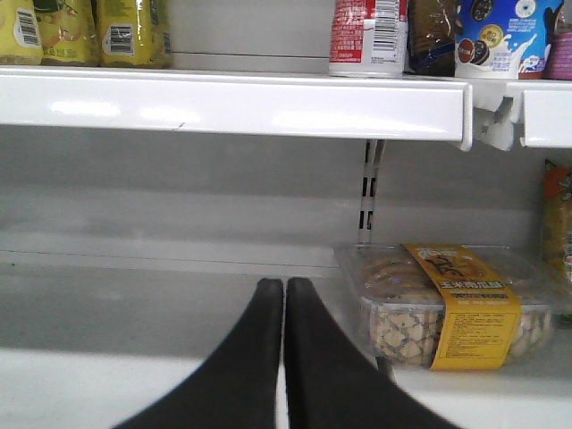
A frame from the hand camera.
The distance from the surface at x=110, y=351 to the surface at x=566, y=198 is 0.56 meters.
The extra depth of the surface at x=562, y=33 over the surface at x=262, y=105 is 0.09 meters.
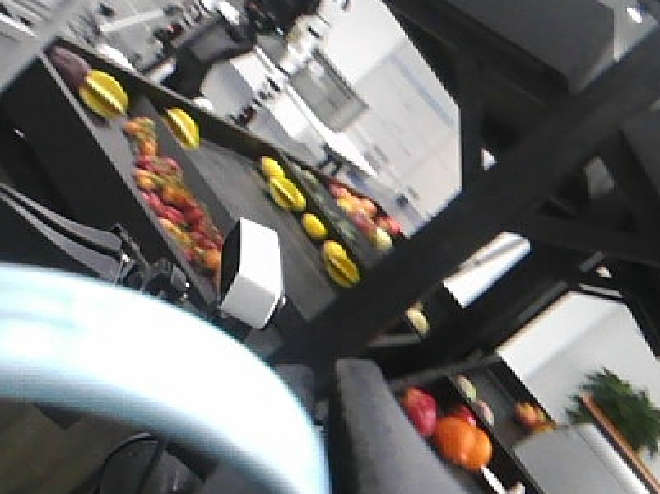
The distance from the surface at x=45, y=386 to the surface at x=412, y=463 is 0.04 meters.
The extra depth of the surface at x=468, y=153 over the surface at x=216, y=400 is 0.97 meters.
